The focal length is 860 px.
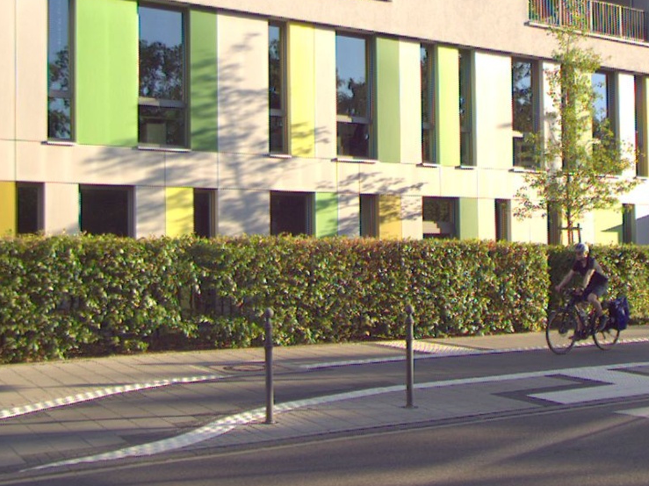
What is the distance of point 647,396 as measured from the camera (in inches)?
367

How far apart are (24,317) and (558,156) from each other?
13262 millimetres

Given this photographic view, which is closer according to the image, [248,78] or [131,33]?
[131,33]

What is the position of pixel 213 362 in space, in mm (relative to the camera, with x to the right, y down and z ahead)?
(-1538, 1605, 12072)

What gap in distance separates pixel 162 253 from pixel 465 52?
1189 cm

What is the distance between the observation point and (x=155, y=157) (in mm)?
17923

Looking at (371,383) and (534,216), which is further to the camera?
(534,216)

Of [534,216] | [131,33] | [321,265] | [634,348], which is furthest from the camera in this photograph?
[534,216]

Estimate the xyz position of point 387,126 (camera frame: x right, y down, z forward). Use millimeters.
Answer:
(1533, -2710, 20937)

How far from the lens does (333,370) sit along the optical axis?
11.3 m

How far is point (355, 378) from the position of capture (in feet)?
34.6

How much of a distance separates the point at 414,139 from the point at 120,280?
1009 cm

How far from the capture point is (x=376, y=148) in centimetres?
2075

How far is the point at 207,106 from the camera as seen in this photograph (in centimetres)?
1855

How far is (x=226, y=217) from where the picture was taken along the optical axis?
18.7m

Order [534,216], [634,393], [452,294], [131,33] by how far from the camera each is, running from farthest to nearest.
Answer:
[534,216]
[131,33]
[452,294]
[634,393]

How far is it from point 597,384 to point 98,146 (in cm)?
1114

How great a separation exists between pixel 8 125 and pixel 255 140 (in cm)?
521

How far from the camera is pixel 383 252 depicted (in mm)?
16040

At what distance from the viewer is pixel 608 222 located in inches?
976

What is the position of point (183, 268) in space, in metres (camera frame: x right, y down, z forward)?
(-2.24, 0.39, 13.82)

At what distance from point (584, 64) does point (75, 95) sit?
11.7m

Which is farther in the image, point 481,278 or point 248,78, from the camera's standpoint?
point 248,78
